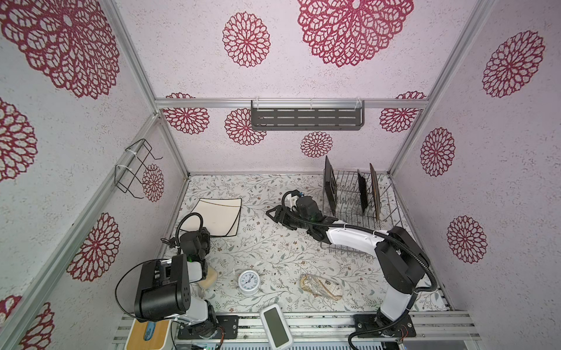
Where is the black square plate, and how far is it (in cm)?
(330, 185), 92.2 cm
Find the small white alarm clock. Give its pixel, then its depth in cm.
(249, 282), 82.2 cm
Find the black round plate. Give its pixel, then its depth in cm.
(362, 181), 95.3 cm
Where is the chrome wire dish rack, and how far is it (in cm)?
(349, 211), 107.7 cm
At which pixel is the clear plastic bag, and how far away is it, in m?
(319, 287), 0.815 m
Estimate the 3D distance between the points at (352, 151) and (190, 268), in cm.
96.4
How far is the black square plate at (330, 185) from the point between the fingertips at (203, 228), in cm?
57.3
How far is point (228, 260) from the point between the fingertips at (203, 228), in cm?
17.2
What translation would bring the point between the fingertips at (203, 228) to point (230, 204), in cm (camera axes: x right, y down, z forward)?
8.6, -9.8, 13.8
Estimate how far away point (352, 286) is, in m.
0.851
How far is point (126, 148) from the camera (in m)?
0.790
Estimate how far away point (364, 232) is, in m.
0.567
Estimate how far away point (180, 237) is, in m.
0.734
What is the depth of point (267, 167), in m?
1.262
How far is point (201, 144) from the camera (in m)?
1.117
